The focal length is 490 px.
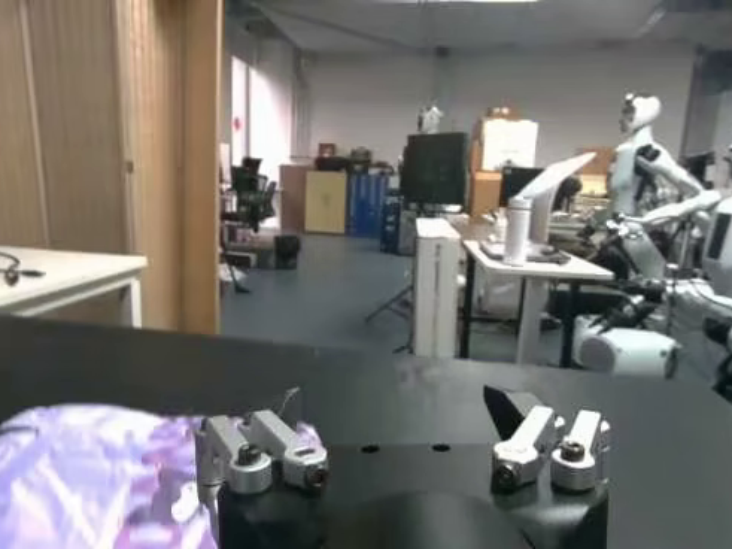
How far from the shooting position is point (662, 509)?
15.06 inches

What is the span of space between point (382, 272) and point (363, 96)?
9.514 ft

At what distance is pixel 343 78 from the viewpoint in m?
6.778

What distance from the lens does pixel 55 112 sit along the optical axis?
2085 millimetres

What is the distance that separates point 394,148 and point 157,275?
16.873ft

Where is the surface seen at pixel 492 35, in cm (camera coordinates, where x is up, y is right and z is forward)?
(310.0, 164.7, 635.9)

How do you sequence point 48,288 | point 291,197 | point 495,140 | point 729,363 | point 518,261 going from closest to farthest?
point 48,288 → point 518,261 → point 729,363 → point 495,140 → point 291,197

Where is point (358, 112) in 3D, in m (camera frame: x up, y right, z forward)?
(2.249, -0.101, 6.862)

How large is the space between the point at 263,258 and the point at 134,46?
356.2 centimetres

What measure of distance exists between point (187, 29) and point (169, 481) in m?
2.423

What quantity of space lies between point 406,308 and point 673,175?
211.1 cm

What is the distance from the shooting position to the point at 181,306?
256.7 centimetres

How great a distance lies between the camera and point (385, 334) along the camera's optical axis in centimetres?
328.1

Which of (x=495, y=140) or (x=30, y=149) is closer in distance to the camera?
(x=30, y=149)

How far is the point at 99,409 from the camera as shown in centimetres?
44.3

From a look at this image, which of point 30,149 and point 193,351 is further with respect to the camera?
point 30,149

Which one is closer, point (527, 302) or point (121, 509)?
point (121, 509)

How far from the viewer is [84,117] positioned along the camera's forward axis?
6.679 feet

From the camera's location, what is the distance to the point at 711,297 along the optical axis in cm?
138.7

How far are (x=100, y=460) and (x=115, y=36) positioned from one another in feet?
6.673

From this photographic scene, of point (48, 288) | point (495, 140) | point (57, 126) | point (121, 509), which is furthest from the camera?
point (495, 140)

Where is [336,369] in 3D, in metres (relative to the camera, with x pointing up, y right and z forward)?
(-0.122, -0.038, 0.631)

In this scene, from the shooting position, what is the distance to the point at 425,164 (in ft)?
7.431
